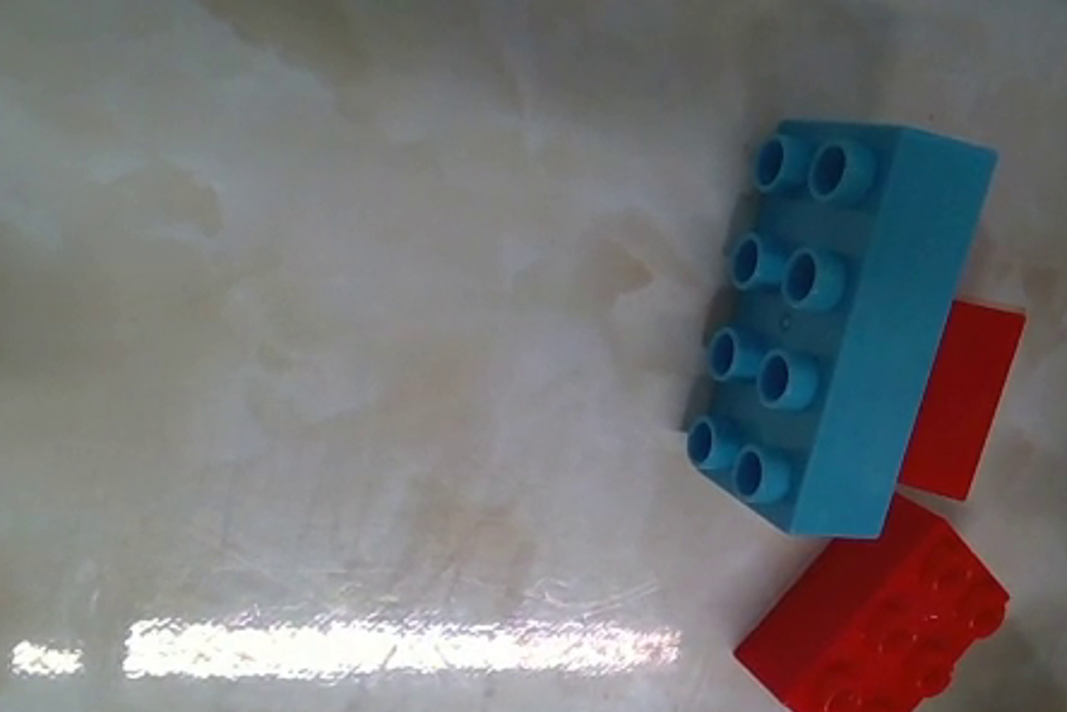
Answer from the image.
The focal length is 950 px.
In this image, is the light blue lego at pixel (844, 270) narrower than 0.02 m?
a. Yes
b. No
=> b.
Find the distance between the light blue lego at pixel (844, 270) and the camera.
a. 0.142 m
b. 0.271 m
=> a.
Depth of the red lego at pixel (866, 633) from the viewer?
a. 0.113 m
b. 0.184 m
c. 0.301 m
=> b.
How long would the light blue lego at pixel (844, 270) be if I held it up to a ruler?
a. 0.040 m
b. 0.026 m
c. 0.061 m
d. 0.017 m
=> c.
